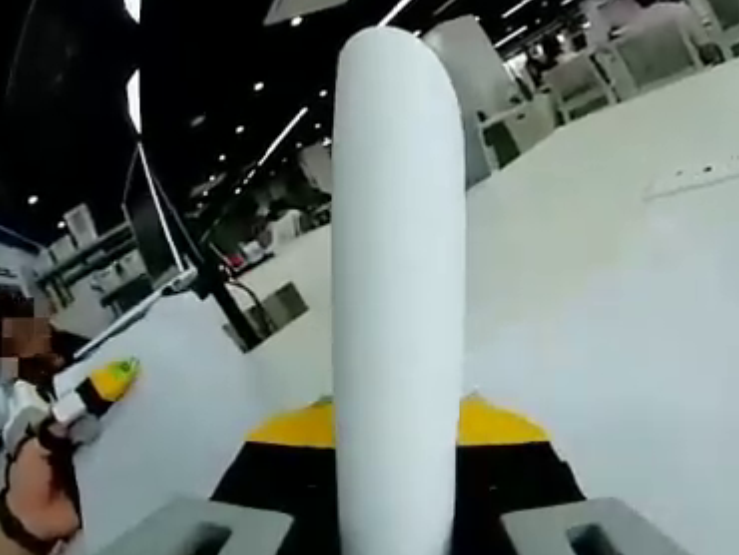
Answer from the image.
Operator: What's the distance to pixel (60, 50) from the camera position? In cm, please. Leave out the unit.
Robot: 59
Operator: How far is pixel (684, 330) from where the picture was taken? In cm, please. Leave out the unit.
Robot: 16
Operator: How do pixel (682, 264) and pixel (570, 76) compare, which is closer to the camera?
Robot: pixel (682, 264)
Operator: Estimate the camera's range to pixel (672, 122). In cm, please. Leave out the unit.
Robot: 44
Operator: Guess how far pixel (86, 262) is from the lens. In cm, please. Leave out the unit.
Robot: 403
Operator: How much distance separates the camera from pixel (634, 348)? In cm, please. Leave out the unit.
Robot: 17
